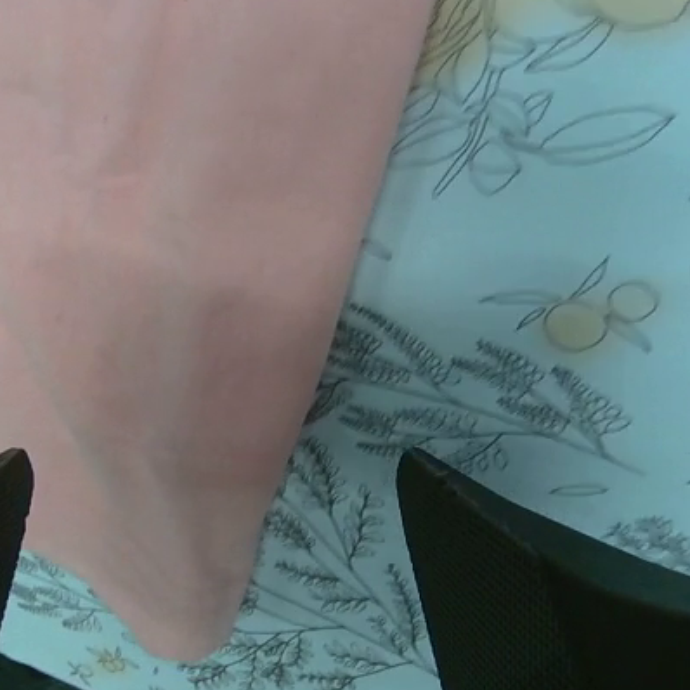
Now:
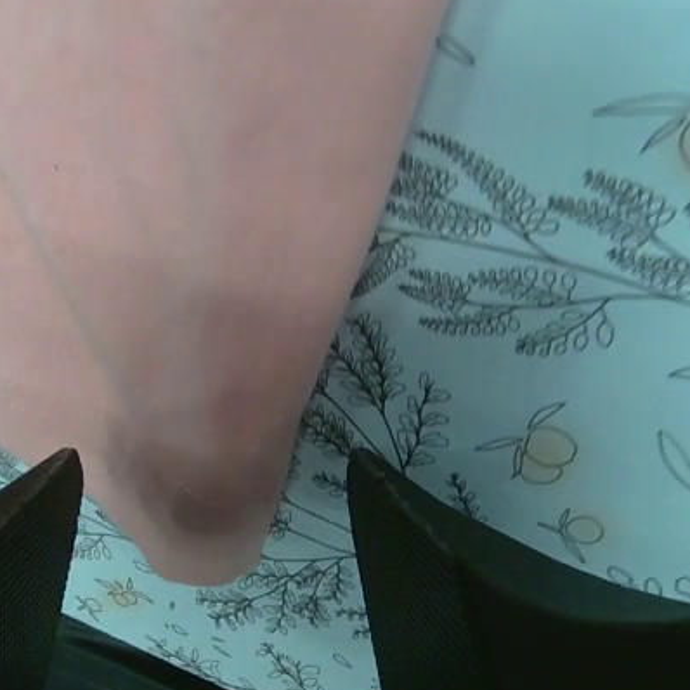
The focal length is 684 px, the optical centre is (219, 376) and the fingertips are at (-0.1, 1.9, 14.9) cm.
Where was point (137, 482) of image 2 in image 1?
[122, 563]
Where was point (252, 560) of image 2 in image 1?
[225, 632]
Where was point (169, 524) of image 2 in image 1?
[150, 598]
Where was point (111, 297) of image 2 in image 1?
[103, 422]
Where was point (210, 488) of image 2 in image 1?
[188, 562]
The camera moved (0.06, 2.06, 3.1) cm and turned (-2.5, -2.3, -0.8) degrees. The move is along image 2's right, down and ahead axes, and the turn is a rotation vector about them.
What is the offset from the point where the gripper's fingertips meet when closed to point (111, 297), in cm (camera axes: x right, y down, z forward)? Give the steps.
Match in image 1: (103, 422)
Lens distortion: small
Corrected for the turn = (103, 422) rotated by (2.5, 2.3, 0.8) degrees = (131, 390)
Disparity in y = 390 − 297 = 93 px
Pixels from centre = 390 − 376 = 14 px
Depth = (focal length × move down − pixels from centre × move ahead) ÷ disparity = (684 × 2.06 − 14 × 3.1) ÷ 93 = (1409.04 − 43.4) ÷ 93 = 1365.64 ÷ 93 = 14.7 cm
Right of the camera = (x − centre x) × depth ÷ focal length = (111 − 219) × 14.7 ÷ 684 = -2.3 cm
Down from the camera = (y − centre y) × depth ÷ focal length = (297 − 376) × 14.7 ÷ 684 = -1.7 cm
From the fingertips = (right, down, depth) − fingertips = (-2.3, -1.7, 14.7) − (-0.1, 1.9, 14.9) = (-2.2, -3.6, -0.2) cm
Would the fingertips close on that exact spot? no
